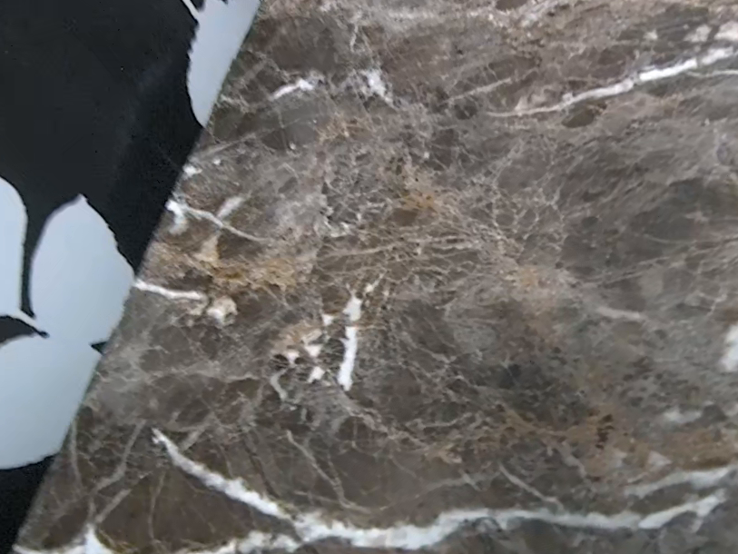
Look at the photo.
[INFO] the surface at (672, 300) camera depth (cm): 20.2
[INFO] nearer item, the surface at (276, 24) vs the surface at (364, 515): surface at (364, 515)
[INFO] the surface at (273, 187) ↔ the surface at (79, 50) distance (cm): 13.5
